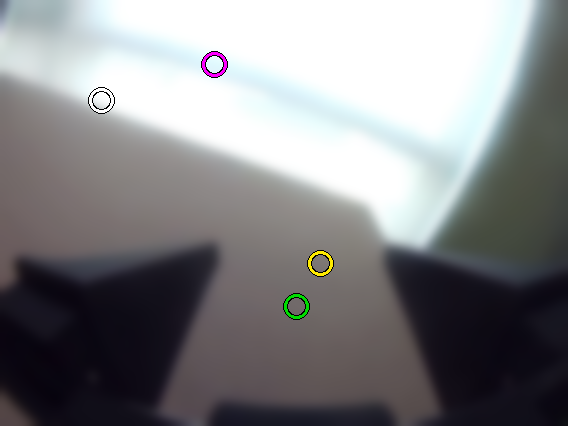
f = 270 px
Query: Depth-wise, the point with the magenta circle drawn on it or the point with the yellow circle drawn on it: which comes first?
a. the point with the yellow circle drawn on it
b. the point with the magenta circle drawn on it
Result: a
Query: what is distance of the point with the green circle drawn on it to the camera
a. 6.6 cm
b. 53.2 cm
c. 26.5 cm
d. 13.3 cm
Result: c
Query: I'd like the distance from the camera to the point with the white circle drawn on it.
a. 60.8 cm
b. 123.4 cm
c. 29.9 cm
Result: a
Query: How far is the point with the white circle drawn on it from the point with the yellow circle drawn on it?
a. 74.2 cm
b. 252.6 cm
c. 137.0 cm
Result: a
